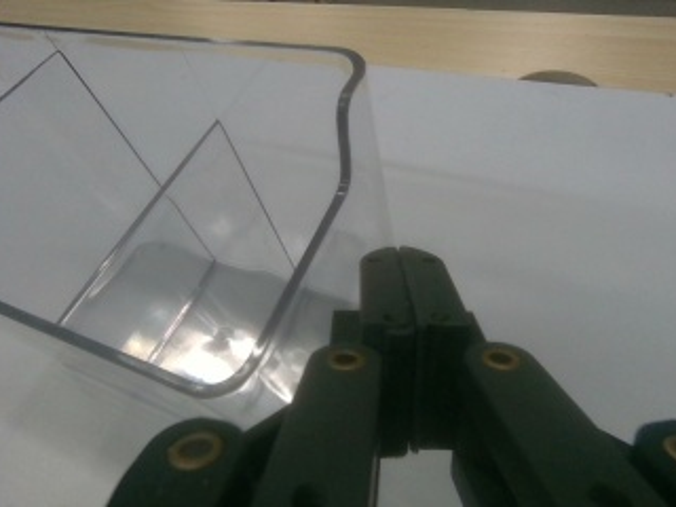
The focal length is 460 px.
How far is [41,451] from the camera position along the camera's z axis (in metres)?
0.162

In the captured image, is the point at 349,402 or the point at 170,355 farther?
the point at 170,355

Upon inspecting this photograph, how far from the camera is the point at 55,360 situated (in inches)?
7.22

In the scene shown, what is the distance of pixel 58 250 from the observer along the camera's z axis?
21.7 cm

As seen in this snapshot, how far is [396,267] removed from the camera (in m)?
0.100

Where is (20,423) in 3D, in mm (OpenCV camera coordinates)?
(-115, 62, 170)

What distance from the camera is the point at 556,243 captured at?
0.167m

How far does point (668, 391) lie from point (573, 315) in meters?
0.034

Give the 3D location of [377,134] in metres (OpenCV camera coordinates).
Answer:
(0.019, -0.058, 0.221)

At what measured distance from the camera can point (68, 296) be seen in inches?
7.93

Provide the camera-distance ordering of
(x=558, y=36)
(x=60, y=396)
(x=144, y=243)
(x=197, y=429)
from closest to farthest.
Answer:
(x=197, y=429) < (x=60, y=396) < (x=144, y=243) < (x=558, y=36)

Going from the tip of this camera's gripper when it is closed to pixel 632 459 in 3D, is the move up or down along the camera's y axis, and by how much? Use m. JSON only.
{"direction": "down", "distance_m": 0.019}

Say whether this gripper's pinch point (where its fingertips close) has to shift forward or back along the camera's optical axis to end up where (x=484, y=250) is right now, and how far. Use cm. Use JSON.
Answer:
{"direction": "forward", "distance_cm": 6.0}

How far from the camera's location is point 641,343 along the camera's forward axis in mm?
141

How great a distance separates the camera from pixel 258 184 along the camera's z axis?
8.56 inches

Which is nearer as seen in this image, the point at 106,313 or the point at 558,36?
the point at 106,313

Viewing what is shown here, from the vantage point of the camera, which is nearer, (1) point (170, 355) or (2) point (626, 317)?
(2) point (626, 317)

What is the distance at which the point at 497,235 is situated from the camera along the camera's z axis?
6.89 inches

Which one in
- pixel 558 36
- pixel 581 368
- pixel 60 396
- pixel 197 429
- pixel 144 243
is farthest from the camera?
pixel 558 36

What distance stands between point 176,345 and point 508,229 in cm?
13.6

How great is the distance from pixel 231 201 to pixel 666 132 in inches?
7.56

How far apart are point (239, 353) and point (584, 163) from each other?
15.8 cm

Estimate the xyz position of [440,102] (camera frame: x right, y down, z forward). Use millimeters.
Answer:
(51, -75, 226)

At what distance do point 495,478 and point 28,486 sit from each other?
0.163 metres

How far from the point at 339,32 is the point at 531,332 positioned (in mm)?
254

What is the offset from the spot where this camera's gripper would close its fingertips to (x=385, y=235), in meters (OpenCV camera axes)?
(0.006, -0.014, 0.074)

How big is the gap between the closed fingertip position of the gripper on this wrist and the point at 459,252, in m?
0.071
